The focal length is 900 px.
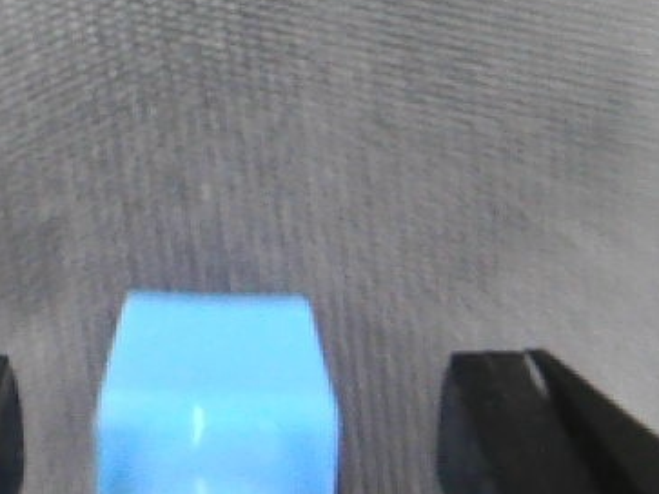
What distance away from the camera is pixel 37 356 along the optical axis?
0.157 m

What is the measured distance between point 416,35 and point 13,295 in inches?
3.20

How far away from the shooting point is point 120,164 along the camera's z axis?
0.147 metres

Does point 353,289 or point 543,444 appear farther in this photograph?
point 353,289

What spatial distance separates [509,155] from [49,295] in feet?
0.268

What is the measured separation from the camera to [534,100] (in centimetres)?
15.1

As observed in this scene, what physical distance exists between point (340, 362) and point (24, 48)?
0.251ft

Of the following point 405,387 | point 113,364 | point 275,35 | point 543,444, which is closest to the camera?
point 543,444

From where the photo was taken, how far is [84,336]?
0.157 meters

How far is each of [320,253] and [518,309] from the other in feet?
0.117

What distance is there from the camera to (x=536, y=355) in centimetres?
11.2

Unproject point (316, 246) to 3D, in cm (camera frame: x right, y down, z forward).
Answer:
(-0.2, 0.0, 15.5)

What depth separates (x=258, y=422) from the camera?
114mm

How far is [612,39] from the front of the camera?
14.9 cm

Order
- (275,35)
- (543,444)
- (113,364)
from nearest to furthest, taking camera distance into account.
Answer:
(543,444), (113,364), (275,35)

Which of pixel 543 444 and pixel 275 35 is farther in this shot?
pixel 275 35

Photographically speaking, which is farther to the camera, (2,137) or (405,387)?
(405,387)

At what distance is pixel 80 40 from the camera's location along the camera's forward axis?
14.1 centimetres

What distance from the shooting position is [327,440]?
0.117 m

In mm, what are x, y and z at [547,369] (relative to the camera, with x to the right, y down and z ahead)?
(25, 14, 108)

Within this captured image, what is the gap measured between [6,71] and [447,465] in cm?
9.1

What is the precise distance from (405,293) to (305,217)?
2.2 cm

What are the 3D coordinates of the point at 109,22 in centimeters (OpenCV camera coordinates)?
(-3.5, -3.6, 14.0)
